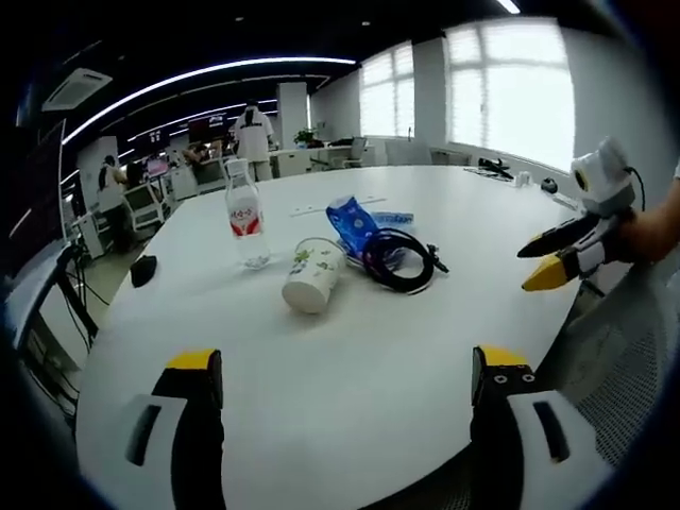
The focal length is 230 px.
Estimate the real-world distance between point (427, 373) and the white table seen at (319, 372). 0.106 m.
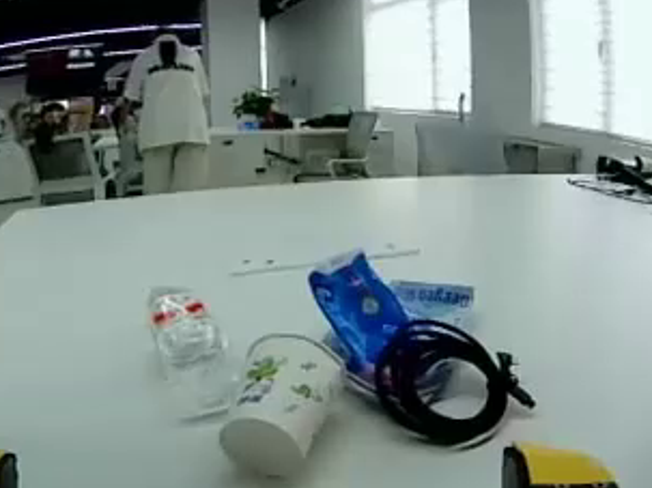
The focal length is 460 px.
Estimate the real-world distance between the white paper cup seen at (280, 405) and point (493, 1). 3.516 m.
